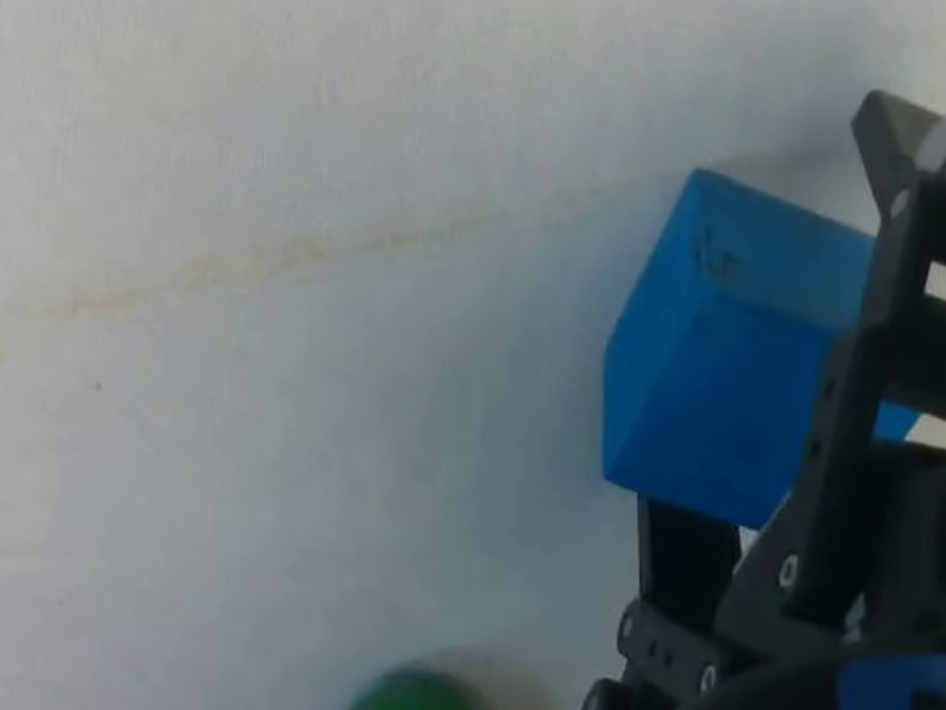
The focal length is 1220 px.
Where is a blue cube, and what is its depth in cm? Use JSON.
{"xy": [749, 287], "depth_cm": 21.7}
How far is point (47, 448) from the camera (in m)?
0.30
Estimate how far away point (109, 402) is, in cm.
28.8
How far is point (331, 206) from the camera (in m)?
0.26
